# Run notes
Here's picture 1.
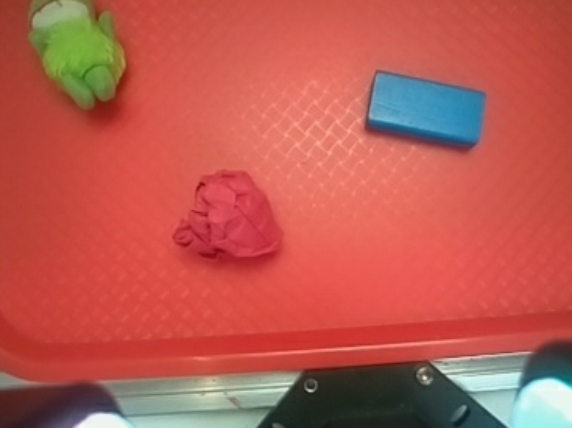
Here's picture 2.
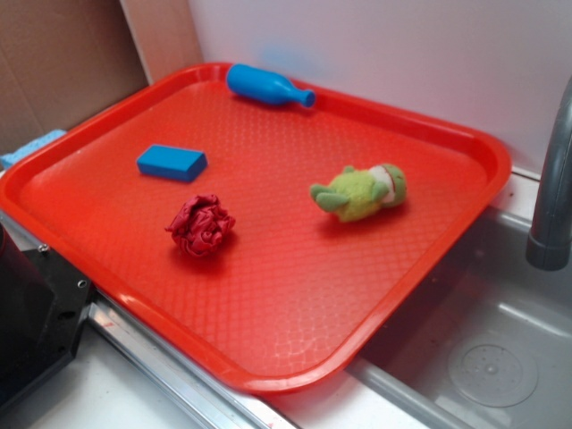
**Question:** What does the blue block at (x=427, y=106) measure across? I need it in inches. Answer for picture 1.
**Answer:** Probably around 1.2 in.

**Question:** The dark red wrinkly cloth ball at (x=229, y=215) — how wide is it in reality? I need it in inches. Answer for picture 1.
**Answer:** 1.6 in wide.

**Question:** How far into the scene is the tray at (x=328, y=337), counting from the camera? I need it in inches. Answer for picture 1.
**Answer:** That's 10.5 in.

